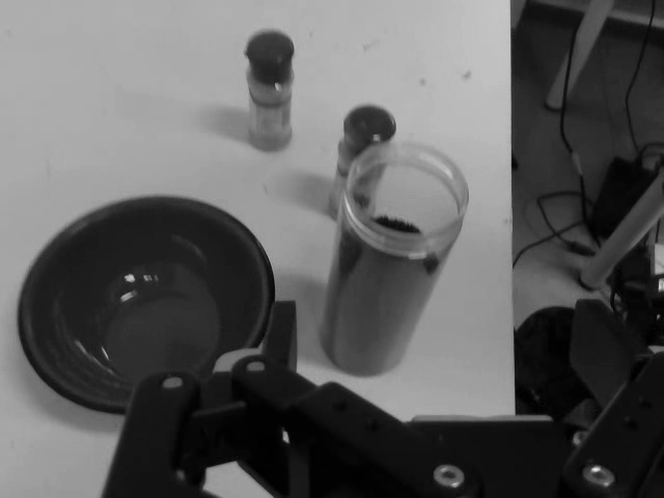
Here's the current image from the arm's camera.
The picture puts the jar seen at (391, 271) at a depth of 12.6 inches.
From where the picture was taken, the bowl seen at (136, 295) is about 17.9 inches away.
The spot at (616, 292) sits 43.2 inches from the camera.
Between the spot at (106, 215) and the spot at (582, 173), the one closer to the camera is the spot at (106, 215).
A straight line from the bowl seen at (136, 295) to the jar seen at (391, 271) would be 8.6 inches long.
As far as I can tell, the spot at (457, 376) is 17.7 inches from the camera.
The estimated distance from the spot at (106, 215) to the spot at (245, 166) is 5.7 inches.
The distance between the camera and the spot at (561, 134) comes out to 53.0 inches.
